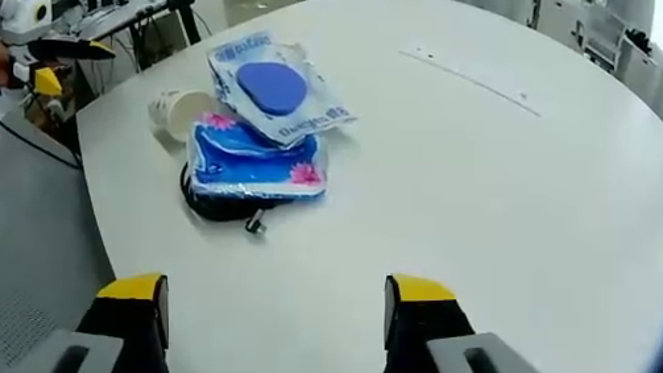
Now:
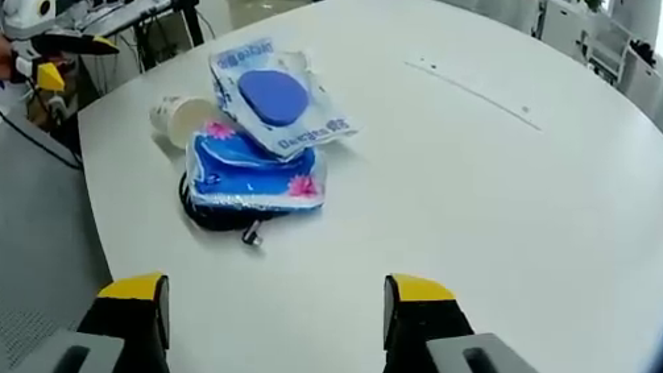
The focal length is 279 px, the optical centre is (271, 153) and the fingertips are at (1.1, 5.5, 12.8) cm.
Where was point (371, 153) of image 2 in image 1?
[369, 141]
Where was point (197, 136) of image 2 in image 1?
[197, 126]
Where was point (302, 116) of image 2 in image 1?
[302, 105]
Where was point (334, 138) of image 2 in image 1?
[335, 125]
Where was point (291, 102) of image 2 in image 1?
[291, 91]
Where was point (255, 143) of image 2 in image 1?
[255, 132]
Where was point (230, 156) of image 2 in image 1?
[231, 145]
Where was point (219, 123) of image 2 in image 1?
[219, 114]
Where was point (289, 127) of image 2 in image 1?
[289, 116]
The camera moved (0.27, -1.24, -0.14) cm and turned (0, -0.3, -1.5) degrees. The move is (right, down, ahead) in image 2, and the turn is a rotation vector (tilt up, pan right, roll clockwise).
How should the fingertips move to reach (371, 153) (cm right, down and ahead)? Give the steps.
Match in image 1: (369, 141)
Lens distortion: too large to triangulate
Estimated depth ≈ 31.8 cm
Right of the camera ≈ 11.9 cm
Down from the camera ≈ 0.0 cm
From the fingertips = (right, down, depth) − fingertips = (11.9, 0.0, 31.8) − (1.1, 5.5, 12.8) = (10.8, -5.5, 19.0) cm
Between the fingers? no
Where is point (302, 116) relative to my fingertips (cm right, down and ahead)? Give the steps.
Match in image 1: (302, 105)
Lens distortion: too large to triangulate
Estimated depth ≈ 32.3 cm
Right of the camera = (x − centre x) × depth ÷ focal length = (302 − 271) × 32.3 ÷ 279 = 3.6 cm
Down from the camera = (y − centre y) × depth ÷ focal length = (116 − 153) × 32.3 ÷ 279 = -4.3 cm
From the fingertips = (right, down, depth) − fingertips = (3.6, -4.3, 32.3) − (1.1, 5.5, 12.8) = (2.5, -9.8, 19.5) cm
Between the fingers? no
